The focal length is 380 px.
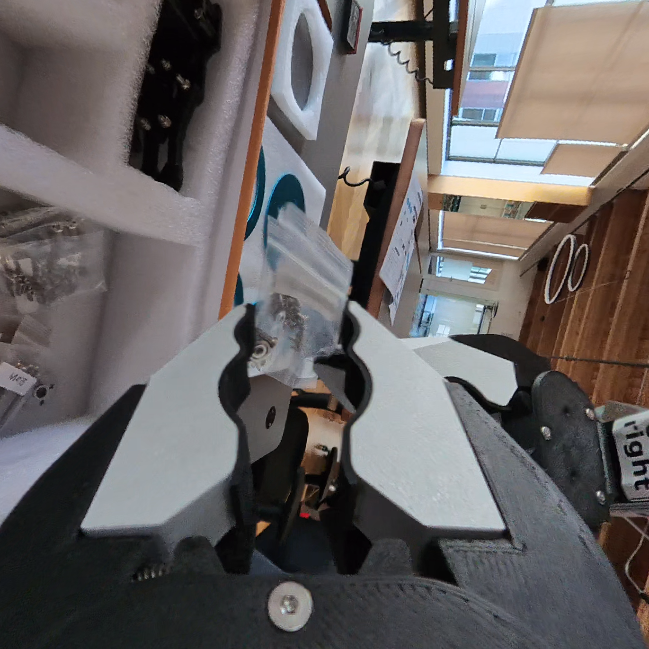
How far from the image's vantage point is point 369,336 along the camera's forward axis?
11.2cm

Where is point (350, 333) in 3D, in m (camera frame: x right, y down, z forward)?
(0.007, 0.004, 0.121)

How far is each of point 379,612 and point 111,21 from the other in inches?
7.55

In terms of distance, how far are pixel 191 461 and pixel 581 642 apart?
6.5 cm

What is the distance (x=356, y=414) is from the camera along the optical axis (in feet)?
0.279

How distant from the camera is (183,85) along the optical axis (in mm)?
196

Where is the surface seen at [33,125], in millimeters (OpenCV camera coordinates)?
(-129, -87, 164)

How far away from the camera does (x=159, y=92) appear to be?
0.191 metres

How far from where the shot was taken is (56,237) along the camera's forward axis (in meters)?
0.187

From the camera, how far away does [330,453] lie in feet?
10.660

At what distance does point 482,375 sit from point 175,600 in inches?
6.64

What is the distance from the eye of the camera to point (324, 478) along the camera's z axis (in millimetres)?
2787

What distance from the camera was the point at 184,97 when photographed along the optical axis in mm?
198

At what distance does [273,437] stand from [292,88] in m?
0.482

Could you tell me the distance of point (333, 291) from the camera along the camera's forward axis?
137mm

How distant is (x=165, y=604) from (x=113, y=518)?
0.068 ft

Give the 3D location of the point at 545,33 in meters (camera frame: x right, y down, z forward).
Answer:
(2.184, -2.887, 4.127)

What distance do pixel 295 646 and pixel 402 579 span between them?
1.7 cm
